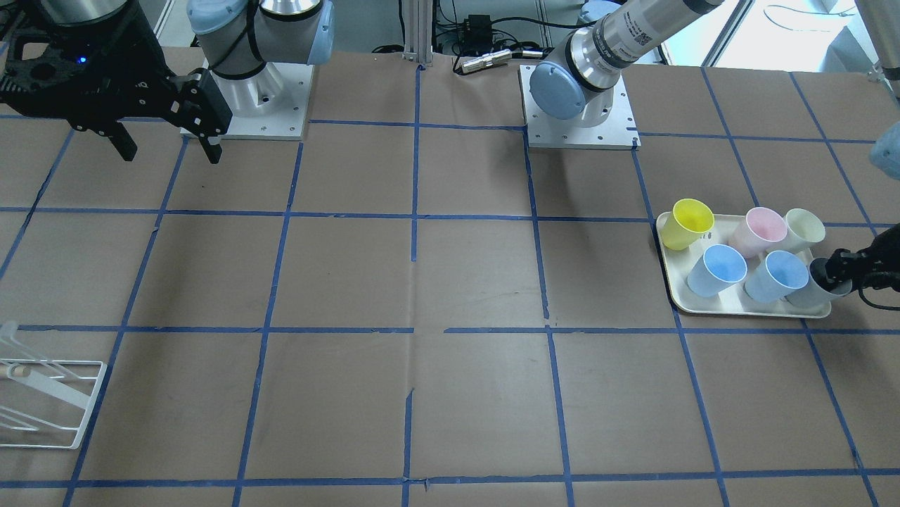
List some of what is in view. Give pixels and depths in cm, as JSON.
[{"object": "grey ikea cup", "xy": [812, 295], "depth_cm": 85.7}, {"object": "blue cup near yellow", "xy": [722, 266], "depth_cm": 89.4}, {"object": "white wire cup rack", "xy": [79, 379], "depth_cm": 77.8}, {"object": "pink cup", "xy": [762, 227], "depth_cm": 93.8}, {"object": "cream white cup", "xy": [804, 229], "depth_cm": 93.1}, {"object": "blue cup", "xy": [782, 273], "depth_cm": 88.8}]
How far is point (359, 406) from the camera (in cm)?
78.5
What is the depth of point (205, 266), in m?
0.898
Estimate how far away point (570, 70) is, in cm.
85.4
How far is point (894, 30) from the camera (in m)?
0.675
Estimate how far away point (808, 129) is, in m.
1.141
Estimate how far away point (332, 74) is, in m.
1.156
